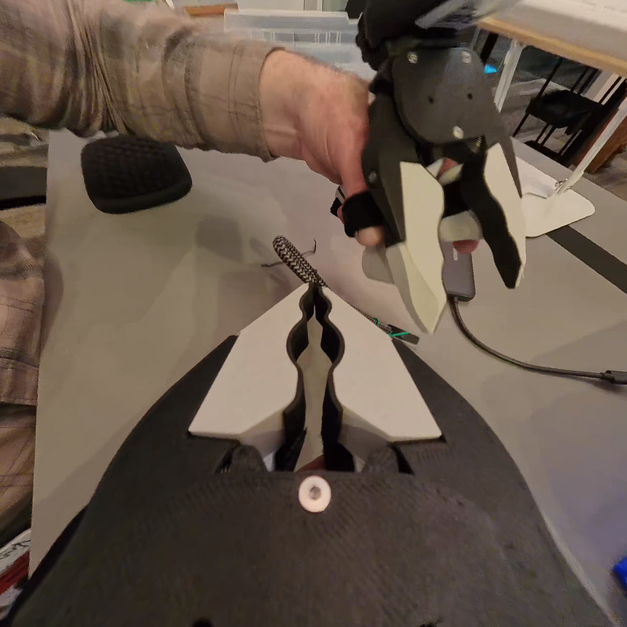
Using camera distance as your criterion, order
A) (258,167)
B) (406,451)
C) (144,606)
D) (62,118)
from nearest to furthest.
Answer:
(144,606)
(406,451)
(62,118)
(258,167)

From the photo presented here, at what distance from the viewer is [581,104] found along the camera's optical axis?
1576 mm

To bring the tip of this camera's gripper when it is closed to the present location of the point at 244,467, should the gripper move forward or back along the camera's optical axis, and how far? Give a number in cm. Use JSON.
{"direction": "back", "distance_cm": 9.6}

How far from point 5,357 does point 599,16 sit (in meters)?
0.58

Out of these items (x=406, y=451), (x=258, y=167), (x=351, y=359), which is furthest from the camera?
(x=258, y=167)

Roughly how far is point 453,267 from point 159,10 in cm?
35.0

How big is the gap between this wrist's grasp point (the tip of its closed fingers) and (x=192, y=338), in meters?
0.15

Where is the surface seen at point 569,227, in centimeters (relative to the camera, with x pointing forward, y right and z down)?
(35.8, 34.9, -11.7)

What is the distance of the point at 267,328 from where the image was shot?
0.10 meters

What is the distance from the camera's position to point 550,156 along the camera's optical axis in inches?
72.04

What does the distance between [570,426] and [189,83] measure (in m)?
0.41

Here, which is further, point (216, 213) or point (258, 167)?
point (258, 167)

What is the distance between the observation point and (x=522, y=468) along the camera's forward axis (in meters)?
0.20

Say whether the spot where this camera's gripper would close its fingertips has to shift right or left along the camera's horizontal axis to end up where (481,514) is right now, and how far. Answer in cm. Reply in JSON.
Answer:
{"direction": "right", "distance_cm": 3.0}

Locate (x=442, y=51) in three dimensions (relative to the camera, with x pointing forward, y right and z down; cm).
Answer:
(13.8, 6.8, -13.8)

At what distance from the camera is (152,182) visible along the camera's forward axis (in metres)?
0.34

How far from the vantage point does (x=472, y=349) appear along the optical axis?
0.25 meters

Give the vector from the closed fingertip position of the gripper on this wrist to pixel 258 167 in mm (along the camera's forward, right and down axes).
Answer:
(254, -86, -211)

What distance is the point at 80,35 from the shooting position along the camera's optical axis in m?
0.21

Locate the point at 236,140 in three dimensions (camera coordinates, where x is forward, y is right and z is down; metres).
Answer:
(0.225, -0.066, -0.148)

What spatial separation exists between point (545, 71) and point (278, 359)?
5080mm

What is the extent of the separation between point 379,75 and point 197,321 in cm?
23.0

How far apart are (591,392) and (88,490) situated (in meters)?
0.41

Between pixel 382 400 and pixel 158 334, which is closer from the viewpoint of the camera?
pixel 382 400

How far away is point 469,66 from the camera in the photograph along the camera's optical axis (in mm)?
146

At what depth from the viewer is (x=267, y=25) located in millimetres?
532

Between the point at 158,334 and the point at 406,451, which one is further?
the point at 158,334
